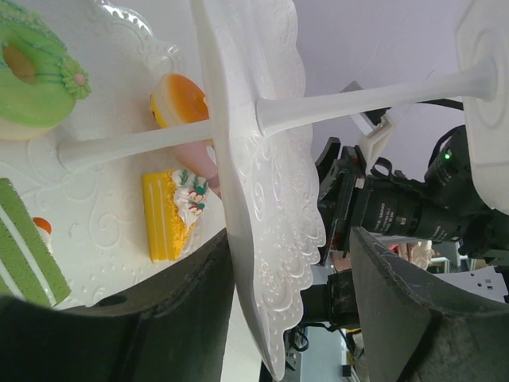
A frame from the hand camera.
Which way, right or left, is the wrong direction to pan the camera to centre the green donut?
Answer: Right.
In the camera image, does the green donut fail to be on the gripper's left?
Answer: No.
